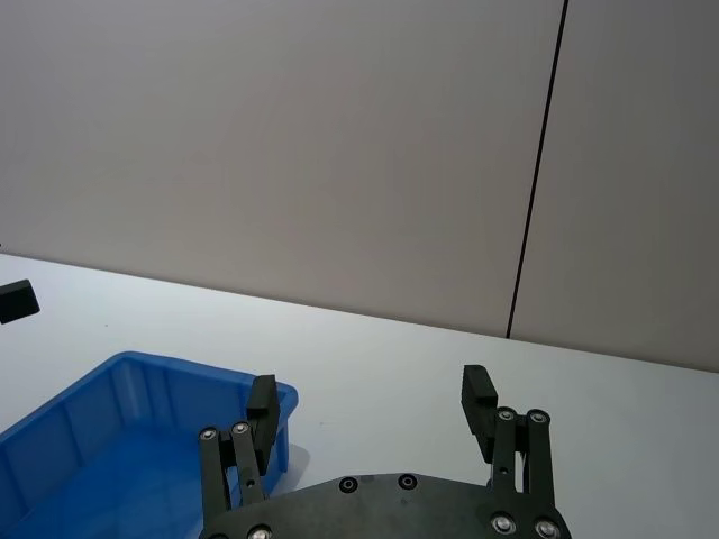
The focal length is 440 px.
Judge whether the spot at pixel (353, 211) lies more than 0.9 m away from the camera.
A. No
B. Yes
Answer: A
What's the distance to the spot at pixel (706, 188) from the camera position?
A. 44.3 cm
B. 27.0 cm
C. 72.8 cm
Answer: A
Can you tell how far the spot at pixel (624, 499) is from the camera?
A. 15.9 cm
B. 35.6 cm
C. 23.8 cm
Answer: B
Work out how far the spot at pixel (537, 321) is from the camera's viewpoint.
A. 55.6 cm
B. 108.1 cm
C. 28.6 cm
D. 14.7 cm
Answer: A
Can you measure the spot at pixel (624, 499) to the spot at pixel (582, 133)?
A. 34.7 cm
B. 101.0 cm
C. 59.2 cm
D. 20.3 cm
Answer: A
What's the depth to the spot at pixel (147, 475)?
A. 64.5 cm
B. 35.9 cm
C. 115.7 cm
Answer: B
